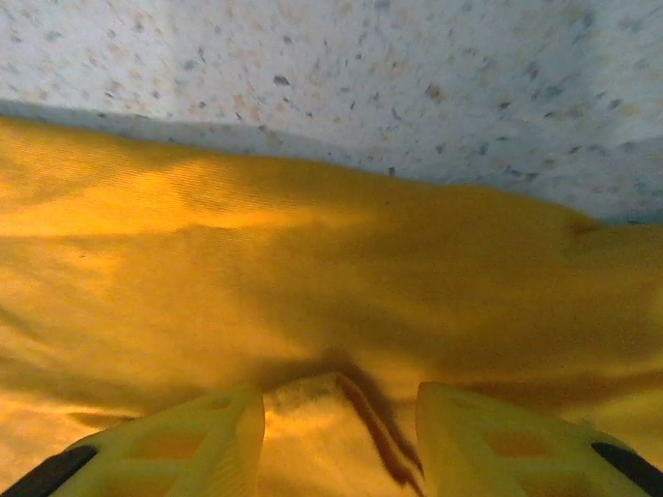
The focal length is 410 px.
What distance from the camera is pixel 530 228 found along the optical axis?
0.089m

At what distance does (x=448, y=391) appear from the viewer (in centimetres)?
8.3

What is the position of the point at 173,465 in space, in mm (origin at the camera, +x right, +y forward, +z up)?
(-24, 59, -31)

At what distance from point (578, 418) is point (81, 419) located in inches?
6.11

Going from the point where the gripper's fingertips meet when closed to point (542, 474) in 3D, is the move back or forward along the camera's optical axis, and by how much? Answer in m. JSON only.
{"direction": "back", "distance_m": 0.035}

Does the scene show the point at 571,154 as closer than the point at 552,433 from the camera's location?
No

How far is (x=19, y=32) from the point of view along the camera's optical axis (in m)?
0.131

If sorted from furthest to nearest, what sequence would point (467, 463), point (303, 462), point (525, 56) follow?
point (303, 462), point (525, 56), point (467, 463)

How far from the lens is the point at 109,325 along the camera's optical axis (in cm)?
13.5

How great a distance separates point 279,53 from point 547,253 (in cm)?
8.2

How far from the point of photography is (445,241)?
0.315 feet

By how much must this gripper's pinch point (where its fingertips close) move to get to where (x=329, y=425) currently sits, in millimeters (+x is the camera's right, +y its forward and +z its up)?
(-2, 14, -11)

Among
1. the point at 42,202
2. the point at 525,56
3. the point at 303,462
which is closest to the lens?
the point at 525,56

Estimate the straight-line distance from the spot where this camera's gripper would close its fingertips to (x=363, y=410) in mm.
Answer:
16

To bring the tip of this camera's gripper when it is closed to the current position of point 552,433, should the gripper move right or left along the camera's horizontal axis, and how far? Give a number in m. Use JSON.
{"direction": "right", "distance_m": 0.035}

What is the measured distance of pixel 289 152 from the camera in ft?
0.354

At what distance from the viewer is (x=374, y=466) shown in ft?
0.353

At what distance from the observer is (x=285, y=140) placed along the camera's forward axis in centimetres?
10.8

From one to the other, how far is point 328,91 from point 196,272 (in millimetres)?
64

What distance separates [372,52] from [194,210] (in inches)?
2.54

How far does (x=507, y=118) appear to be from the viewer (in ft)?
0.297

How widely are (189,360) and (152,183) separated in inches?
2.17

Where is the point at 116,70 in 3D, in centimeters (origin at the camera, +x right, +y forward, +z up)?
(-6.6, 12.2, 5.5)

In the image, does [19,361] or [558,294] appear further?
[19,361]

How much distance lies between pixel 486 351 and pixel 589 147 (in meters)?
0.051

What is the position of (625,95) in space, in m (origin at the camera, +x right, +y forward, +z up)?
(0.060, 0.083, 0.032)

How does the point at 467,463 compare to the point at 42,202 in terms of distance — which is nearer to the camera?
the point at 467,463
